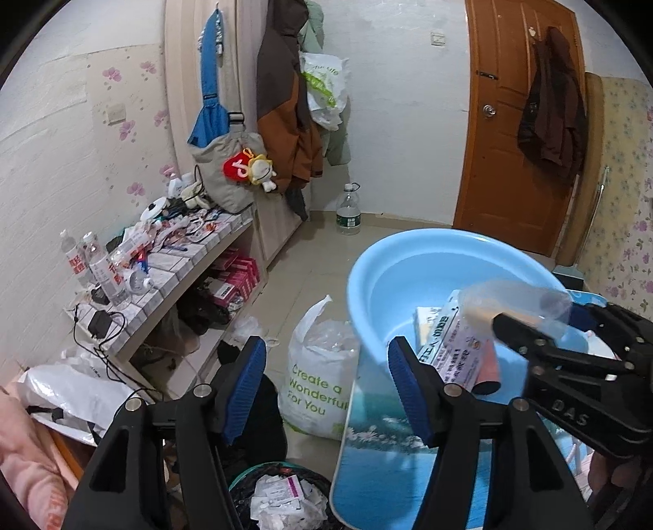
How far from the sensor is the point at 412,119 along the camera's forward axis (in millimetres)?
1219

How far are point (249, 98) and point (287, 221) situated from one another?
2.352ft

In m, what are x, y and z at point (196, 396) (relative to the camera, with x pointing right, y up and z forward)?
(-0.044, -0.041, 0.071)

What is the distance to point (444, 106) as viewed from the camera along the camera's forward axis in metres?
1.106

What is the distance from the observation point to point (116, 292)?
485 mm

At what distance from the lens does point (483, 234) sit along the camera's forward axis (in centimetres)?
149.2

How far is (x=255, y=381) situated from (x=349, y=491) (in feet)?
0.499

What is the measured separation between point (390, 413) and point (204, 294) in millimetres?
912

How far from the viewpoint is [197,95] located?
0.690 metres

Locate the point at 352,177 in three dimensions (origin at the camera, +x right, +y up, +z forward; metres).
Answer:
(0.176, 0.646, 1.559)

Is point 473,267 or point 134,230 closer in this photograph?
point 473,267

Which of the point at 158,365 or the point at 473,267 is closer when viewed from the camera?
the point at 473,267

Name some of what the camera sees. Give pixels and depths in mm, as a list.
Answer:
- white printed packet (453, 347): 228 mm
- white plastic bag (318, 375): 590 mm
- basin (408, 261): 297 mm

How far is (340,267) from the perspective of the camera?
135.6cm

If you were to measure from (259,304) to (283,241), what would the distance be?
1.331 ft

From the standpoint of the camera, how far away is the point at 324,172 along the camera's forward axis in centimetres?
158.0

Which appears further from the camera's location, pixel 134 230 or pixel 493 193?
pixel 493 193

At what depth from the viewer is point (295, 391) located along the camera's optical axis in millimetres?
622
